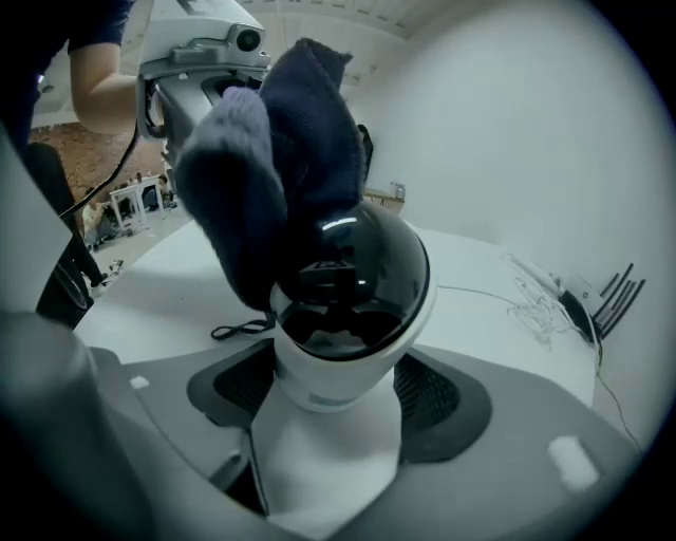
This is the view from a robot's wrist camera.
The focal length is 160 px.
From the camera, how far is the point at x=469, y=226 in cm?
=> 73.6
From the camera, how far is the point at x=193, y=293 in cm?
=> 14.1
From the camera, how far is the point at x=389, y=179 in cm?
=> 154.8
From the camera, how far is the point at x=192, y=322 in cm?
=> 11.4
